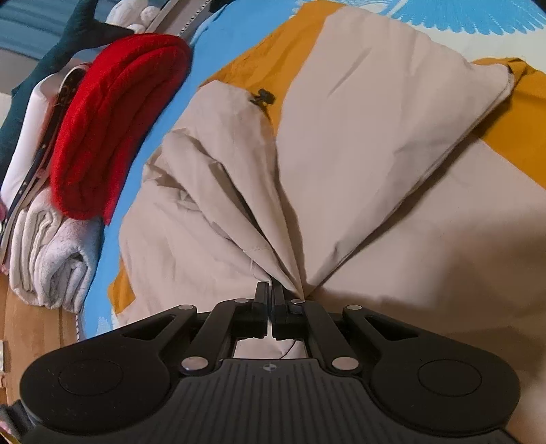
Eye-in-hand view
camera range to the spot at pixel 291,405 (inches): 1.7
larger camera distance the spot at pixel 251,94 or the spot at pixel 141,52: spot at pixel 141,52
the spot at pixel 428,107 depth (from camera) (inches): 4.3
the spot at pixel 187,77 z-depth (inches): 20.4
